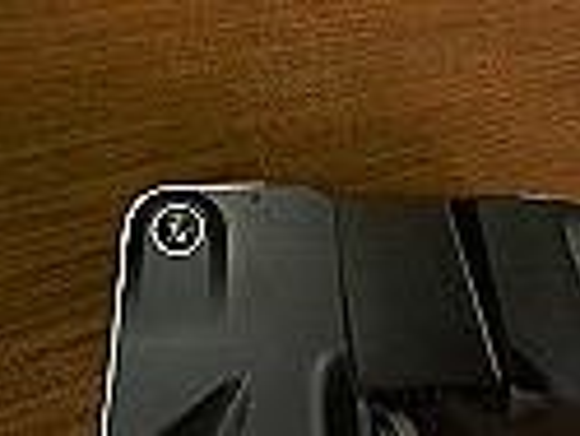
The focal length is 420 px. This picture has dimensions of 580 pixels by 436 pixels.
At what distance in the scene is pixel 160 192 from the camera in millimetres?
454

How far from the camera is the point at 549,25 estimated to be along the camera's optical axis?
3.073 ft

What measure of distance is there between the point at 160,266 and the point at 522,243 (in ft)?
1.408

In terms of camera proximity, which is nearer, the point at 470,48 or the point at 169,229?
the point at 169,229

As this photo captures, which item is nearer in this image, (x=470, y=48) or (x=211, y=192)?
(x=211, y=192)

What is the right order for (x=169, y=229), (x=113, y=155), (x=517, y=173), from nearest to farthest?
(x=169, y=229)
(x=113, y=155)
(x=517, y=173)

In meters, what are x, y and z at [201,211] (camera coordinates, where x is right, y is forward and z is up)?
(-0.092, 0.447, 0.007)

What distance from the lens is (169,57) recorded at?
79.9 cm

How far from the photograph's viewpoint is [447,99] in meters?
0.866

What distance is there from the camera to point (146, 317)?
1.355ft

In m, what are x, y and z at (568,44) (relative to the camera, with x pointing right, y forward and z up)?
(0.637, 0.932, 0.399)

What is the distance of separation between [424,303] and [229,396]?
423 millimetres

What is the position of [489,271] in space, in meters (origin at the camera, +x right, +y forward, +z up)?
(0.240, 0.495, -0.064)

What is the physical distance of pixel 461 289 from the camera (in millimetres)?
512

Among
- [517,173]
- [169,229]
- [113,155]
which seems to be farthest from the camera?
[517,173]

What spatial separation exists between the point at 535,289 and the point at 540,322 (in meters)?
0.039

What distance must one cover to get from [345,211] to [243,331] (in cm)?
20.4

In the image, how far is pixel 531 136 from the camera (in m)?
0.877

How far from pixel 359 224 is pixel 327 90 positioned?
400 mm

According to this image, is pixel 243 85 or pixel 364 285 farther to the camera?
pixel 243 85

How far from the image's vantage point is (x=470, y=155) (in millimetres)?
852

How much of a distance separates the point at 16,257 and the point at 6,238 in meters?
0.033

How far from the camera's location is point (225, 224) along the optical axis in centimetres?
45.4
